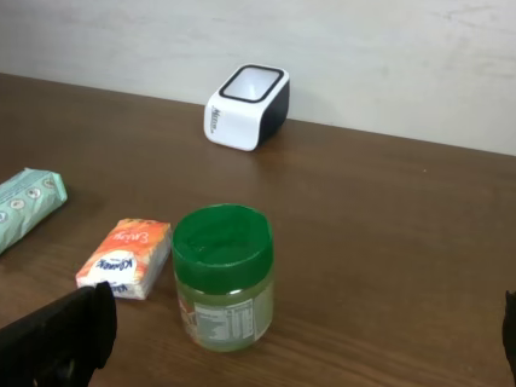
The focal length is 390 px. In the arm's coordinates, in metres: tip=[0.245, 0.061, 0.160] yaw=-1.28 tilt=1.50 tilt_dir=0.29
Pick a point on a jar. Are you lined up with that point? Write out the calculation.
Jar: at (224, 240)
Going straight down, the gripper lands: below the image
Error right in the image ≈ -0.046 m
Error up in the image ≈ 0.131 m
Image right, in the arm's axes = (cos(yaw), sin(yaw)) = (cos(-1.28), sin(-1.28)) = (0.287, -0.958)
Image up, in the arm's axes = (-sin(yaw), cos(yaw)) = (0.958, 0.287)
Move = error right × image right + error up × image up = -0.046 × (0.287, -0.958) + 0.131 × (0.958, 0.287) = (0.112, 0.082) m
New position = tip + move = (0.245, 0.061) + (0.112, 0.082) = (0.357, 0.143) m
Length of the move = √(0.112² + 0.082²) = 0.139 m
Lined up (within 0.02 m)? 0.139 ≥ 0.02, so no
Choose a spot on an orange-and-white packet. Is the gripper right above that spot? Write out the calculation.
Orange-and-white packet: at (125, 264)
Going straight down, the gripper lands: below the image
Error right in the image ≈ -0.135 m
Error up in the image ≈ 0.169 m
Image right, in the arm's axes = (cos(yaw), sin(yaw)) = (cos(-1.28), sin(-1.28)) = (0.287, -0.958)
Image up, in the arm's axes = (-sin(yaw), cos(yaw)) = (0.958, 0.287)
Move = error right × image right + error up × image up = -0.135 × (0.287, -0.958) + 0.169 × (0.958, 0.287) = (0.123, 0.178) m
New position = tip + move = (0.245, 0.061) + (0.123, 0.178) = (0.368, 0.239) m
Length of the move = √(0.123² + 0.178²) = 0.216 m
Lined up (within 0.02 m)? 0.216 ≥ 0.02, so no
